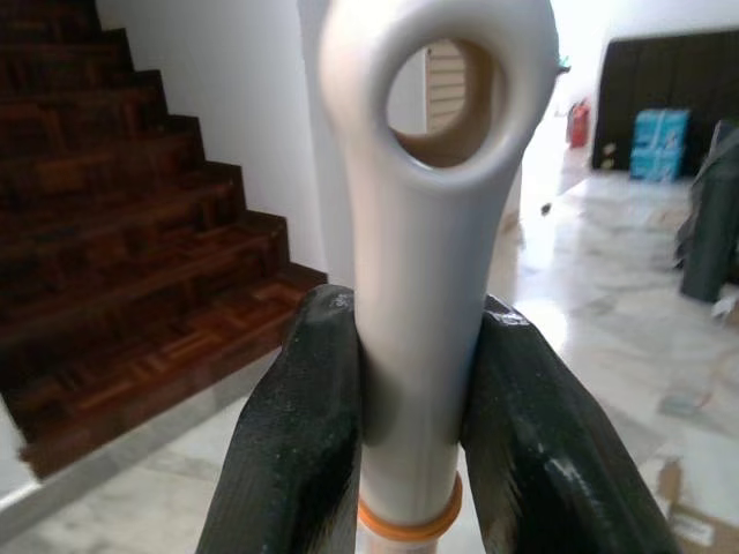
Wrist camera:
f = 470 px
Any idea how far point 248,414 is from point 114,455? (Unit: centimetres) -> About 117.5 centimetres.
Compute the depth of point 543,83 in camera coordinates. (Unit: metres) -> It's 0.058 metres away.
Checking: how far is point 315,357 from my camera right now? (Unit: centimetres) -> 6.7 centimetres.
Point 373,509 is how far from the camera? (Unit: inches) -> I'd estimate 3.7 inches.
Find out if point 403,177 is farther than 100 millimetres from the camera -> no
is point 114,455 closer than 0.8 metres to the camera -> no
